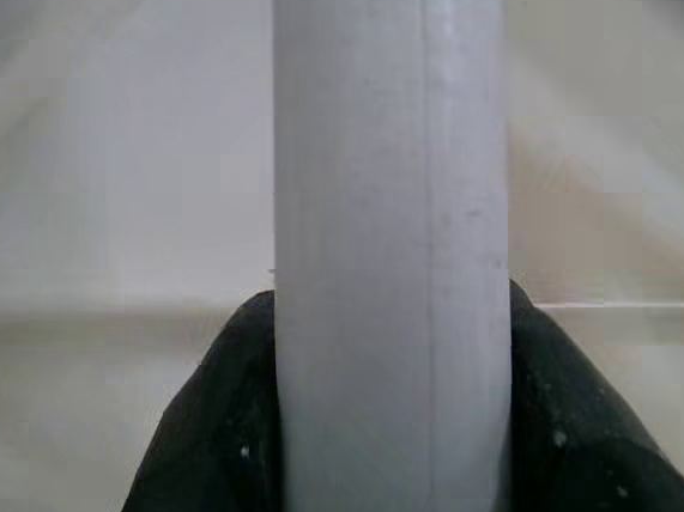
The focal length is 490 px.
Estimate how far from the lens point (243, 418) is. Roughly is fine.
The camera is 6cm from point (243, 418).
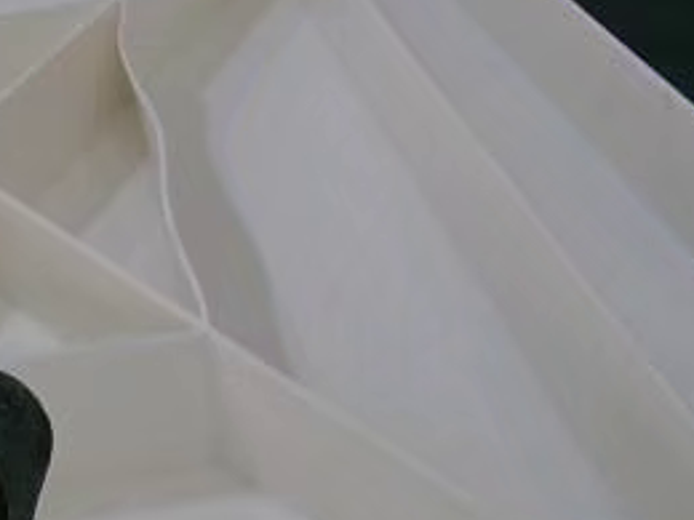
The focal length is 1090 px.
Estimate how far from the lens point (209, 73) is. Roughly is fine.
The camera is 28cm from point (209, 73).
